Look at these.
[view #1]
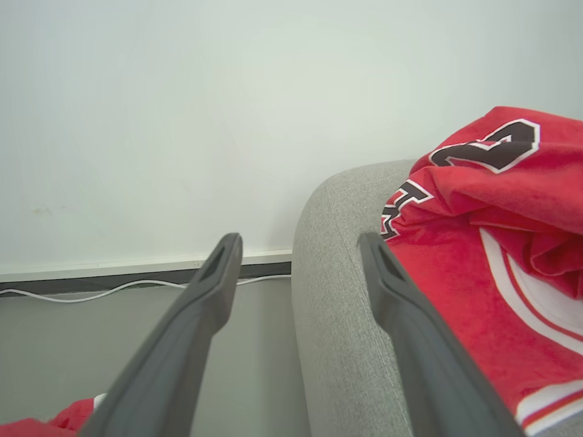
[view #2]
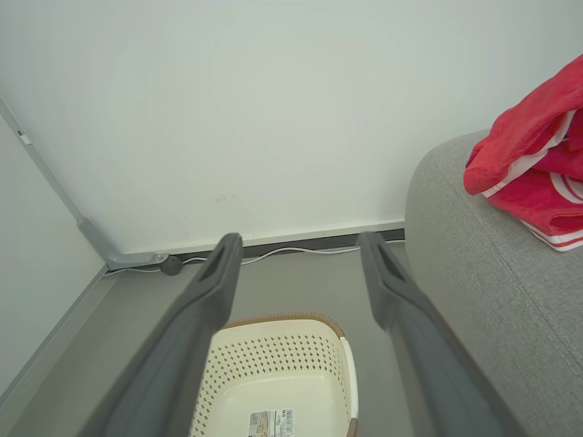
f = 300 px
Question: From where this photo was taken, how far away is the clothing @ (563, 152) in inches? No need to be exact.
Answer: 10 inches

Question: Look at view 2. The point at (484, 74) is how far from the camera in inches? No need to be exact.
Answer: 20 inches

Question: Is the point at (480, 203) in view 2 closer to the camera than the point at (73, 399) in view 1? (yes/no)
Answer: Yes

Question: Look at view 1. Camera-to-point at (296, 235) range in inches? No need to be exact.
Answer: 15 inches

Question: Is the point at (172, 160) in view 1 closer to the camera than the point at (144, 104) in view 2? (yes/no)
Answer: Yes

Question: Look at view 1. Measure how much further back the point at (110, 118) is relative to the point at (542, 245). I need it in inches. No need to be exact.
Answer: 10 inches

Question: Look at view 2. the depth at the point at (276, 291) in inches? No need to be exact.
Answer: 27 inches

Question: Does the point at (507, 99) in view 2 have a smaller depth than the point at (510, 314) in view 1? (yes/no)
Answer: No

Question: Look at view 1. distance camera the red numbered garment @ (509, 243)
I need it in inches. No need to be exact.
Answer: 7 inches

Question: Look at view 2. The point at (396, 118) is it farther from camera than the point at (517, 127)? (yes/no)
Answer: Yes

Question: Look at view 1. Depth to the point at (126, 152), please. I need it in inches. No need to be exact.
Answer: 17 inches

